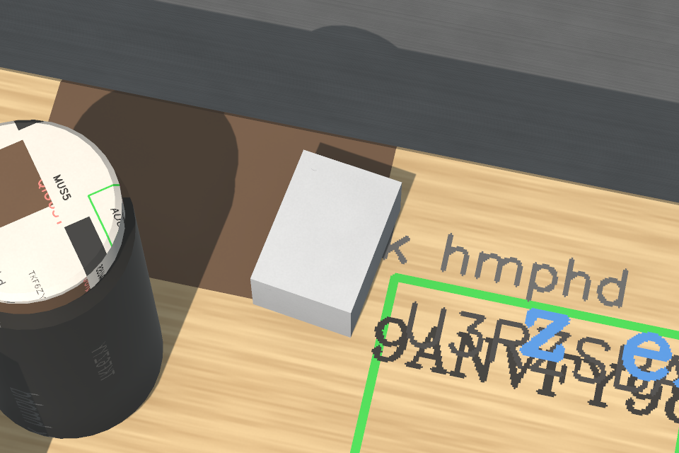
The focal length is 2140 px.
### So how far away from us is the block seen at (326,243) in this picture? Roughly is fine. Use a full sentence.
Measured from the camera, the block seen at (326,243) is 81 centimetres away.

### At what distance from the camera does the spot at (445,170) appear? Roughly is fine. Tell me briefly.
The depth at the spot at (445,170) is 85 centimetres.

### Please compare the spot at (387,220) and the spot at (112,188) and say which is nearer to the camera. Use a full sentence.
Of the spot at (387,220) and the spot at (112,188), the camera is closer to the spot at (112,188).

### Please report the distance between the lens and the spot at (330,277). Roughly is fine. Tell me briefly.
The spot at (330,277) is at a depth of 80 centimetres.

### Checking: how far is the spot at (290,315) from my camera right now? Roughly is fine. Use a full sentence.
The spot at (290,315) appears at a camera distance of 82 centimetres.

